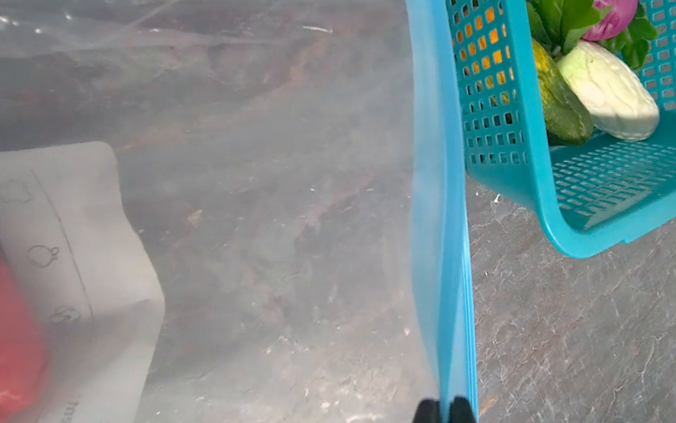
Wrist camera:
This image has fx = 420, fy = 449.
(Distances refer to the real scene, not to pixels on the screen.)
Say how far pixel [285, 35] is from pixel [569, 418].
0.364 m

Check whether the distance from the camera to pixel [349, 115] is below 0.2 m.
no

Is pixel [124, 21] located more distant from the camera compared to pixel [576, 167]?
no

which is nearer, pixel [569, 418] or pixel [285, 35]
pixel [285, 35]

Estimate the real-world distance between pixel [124, 21] and pixel [349, 115].
0.117 m

Compute the norm of the vector from pixel [289, 43] to pixel [367, 257].
0.128 m

Please tell me the depth of pixel [367, 257] as seen from the camera.
0.271 m

